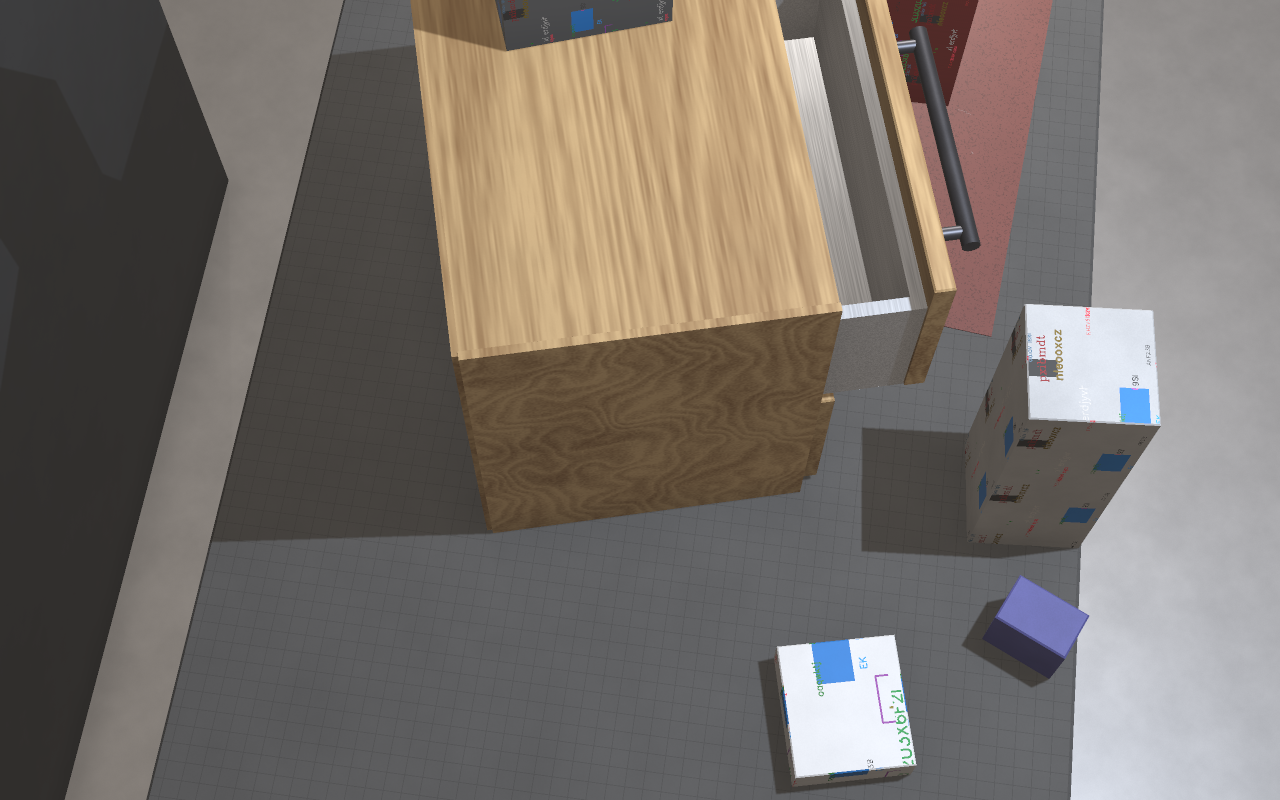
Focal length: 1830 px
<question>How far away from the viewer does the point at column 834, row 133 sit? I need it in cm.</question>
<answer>Roughly 114.2 centimetres.</answer>
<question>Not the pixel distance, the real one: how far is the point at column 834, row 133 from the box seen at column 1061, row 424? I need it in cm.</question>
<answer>Roughly 25.4 centimetres.</answer>
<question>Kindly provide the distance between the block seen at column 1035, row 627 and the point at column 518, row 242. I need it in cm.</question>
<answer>Roughly 39.9 centimetres.</answer>
